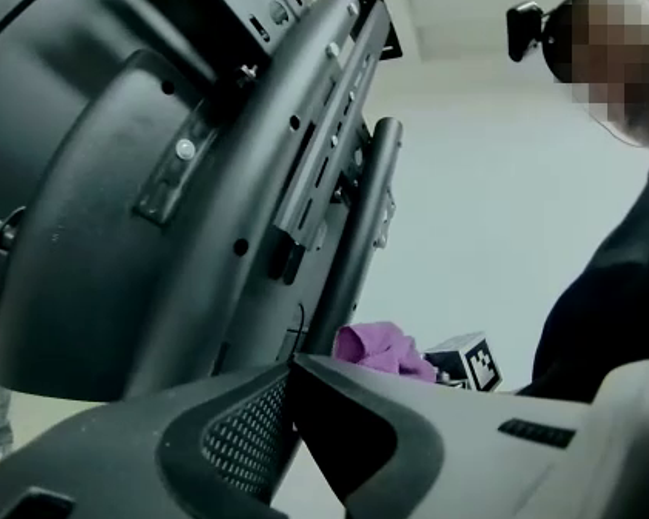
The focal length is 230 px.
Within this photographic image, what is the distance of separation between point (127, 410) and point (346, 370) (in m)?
0.086

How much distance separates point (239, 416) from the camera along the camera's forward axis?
68mm

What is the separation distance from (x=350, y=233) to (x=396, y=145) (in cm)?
17.0

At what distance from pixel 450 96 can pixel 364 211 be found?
124.7 cm

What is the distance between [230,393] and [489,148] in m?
1.262

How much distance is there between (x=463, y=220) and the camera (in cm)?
89.6

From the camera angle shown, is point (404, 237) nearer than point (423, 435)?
No

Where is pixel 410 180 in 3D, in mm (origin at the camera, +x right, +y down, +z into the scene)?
(412, -365, 1048)

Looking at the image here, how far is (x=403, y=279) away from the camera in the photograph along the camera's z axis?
951 millimetres

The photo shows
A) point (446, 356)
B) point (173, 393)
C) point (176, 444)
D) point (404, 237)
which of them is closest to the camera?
point (176, 444)

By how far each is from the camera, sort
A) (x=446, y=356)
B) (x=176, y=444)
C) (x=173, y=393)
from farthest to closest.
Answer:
(x=446, y=356), (x=173, y=393), (x=176, y=444)

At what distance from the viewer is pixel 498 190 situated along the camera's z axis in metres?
0.850

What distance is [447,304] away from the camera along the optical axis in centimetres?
84.9

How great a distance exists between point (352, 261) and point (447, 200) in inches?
33.28

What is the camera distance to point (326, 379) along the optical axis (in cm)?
8.8

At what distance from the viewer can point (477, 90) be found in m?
0.967

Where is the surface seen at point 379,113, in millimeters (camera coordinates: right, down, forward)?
(345, -851, 1223)

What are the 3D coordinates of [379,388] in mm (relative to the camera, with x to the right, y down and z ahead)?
(22, 48, 82)

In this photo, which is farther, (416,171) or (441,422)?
(416,171)

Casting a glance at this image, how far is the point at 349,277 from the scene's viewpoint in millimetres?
305

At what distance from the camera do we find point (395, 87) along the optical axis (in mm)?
1212

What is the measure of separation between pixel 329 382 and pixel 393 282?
0.925 m

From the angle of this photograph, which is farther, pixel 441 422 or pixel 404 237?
pixel 404 237
